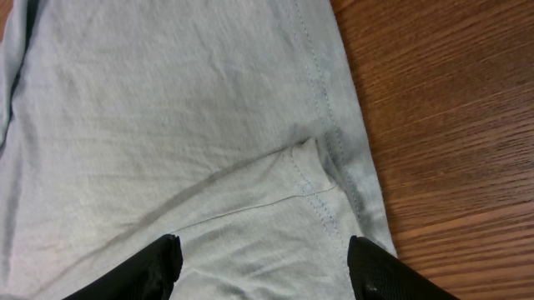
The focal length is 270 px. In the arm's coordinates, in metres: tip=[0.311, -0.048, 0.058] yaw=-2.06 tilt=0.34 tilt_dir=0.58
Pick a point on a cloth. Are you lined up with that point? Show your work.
Cloth: pixel (171, 102)
Where the gripper would land: (300, 178)
Error right in the picture ≈ -0.086 m
Error up in the picture ≈ 0.041 m
Picture right, in the arm's axes = (cos(yaw), sin(yaw)) = (cos(-2.06), sin(-2.06)) = (-0.470, -0.883)
Picture up, in the arm's axes = (-sin(yaw), cos(yaw)) = (0.883, -0.470)
Move = error right × picture right + error up × picture up = -0.086 × (-0.470, -0.883) + 0.041 × (0.883, -0.470) = (0.077, 0.057) m
New position = tip + move = (0.311, -0.048) + (0.077, 0.057) = (0.388, 0.009) m
Length of the move = √(0.077² + 0.057²) = 0.096 m
Lined up (within 0.02 m)? 0.096 ≥ 0.02, so no
